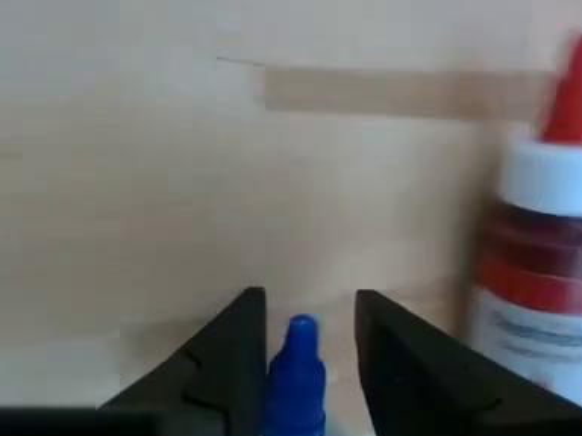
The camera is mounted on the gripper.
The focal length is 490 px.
Depth of the white squeeze bottle at (296, 403) from the viewer (cm)? ~10 centimeters
Check: the point at (540, 165) nearer than 6.4 centimeters to camera? Return a boolean. false
Measure the white squeeze bottle at (296, 403) to the point at (346, 158), straight line. Give it in cm. ~5 centimeters
Guess how far the point at (344, 61) is from the lens. Give it in cm. ~11 centimeters
Which is at less depth: the point at (346, 158) or the point at (34, 112)? the point at (34, 112)
